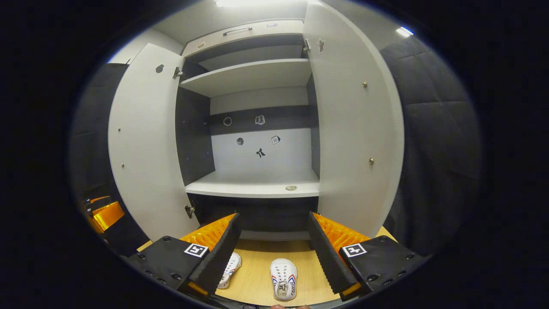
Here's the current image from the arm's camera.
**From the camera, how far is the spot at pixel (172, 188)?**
I'd estimate 34.0 cm.

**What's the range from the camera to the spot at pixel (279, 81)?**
49.1 cm.

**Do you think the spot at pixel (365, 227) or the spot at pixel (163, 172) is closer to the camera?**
Closer: the spot at pixel (365, 227)

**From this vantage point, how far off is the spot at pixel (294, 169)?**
Approximately 63.3 cm.

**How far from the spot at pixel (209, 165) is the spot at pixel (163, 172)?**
Around 31.0 cm.

